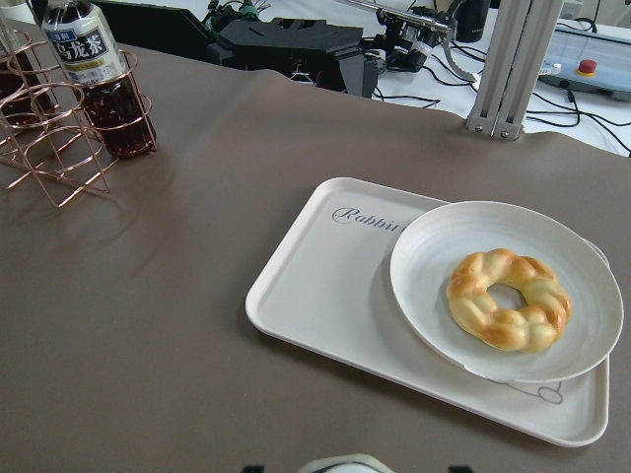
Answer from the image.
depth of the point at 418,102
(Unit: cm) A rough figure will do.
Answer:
85 cm.
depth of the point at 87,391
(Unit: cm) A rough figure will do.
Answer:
38 cm.
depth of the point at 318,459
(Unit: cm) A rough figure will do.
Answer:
34 cm.
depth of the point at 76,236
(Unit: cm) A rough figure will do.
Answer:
50 cm.
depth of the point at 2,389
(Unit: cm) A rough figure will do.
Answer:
38 cm.
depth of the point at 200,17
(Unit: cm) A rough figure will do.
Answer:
116 cm.
